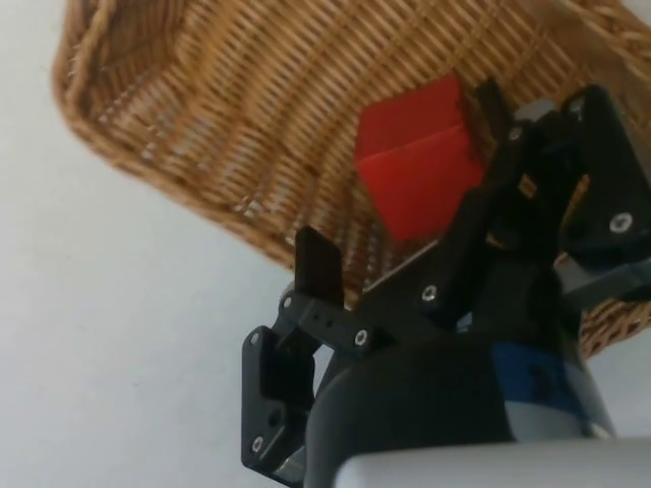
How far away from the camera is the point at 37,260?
42.1 centimetres

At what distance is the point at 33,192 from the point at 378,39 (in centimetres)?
23.3

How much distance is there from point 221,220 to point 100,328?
0.698ft

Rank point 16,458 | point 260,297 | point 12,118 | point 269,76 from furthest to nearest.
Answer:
point 16,458, point 260,297, point 12,118, point 269,76

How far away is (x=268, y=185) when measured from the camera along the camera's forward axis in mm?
315

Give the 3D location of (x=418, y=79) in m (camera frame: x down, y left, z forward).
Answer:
(-0.084, -0.044, 0.298)

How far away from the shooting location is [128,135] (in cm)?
28.9

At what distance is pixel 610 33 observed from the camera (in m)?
0.223

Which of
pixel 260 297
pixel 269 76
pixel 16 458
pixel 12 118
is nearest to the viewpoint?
pixel 269 76

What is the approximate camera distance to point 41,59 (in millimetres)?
322

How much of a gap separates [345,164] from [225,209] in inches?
2.81

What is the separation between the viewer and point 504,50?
0.938 feet

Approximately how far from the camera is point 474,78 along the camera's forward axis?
0.294 metres

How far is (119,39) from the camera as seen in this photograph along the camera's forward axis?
0.260 m

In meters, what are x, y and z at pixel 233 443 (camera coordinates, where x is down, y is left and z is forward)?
(0.166, 0.082, 0.545)

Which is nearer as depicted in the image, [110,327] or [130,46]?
[130,46]

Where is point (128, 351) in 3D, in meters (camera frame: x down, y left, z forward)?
(0.074, 0.152, 0.474)

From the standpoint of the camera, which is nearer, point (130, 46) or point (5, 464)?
point (130, 46)

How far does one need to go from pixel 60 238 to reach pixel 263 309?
0.140 meters

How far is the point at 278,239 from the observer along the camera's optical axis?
0.308 meters

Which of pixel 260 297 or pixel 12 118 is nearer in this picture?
pixel 12 118

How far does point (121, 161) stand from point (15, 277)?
0.200 meters

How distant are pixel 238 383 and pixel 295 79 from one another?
270mm
